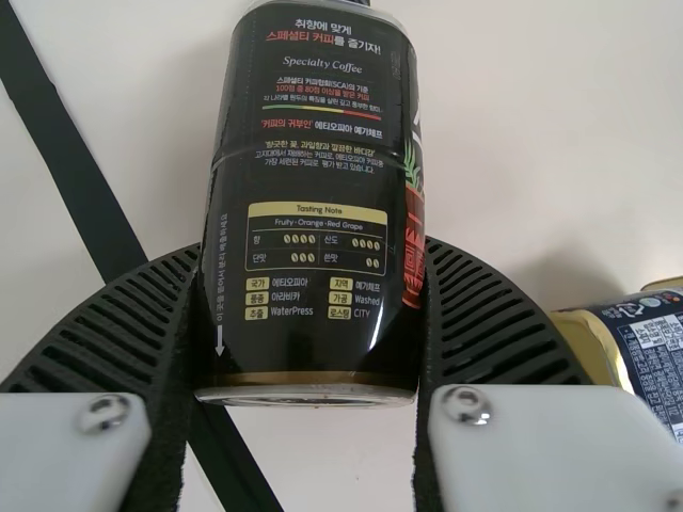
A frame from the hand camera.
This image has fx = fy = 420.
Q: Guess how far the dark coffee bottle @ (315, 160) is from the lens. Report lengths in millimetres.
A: 94 millimetres, roughly.
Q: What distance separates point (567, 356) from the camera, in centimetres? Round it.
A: Around 8 centimetres.
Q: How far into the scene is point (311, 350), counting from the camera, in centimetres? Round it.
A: The depth is 9 centimetres.
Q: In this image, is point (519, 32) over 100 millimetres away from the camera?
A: Yes.
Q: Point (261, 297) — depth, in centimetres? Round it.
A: Around 9 centimetres.
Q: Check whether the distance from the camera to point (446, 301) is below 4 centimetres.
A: No.
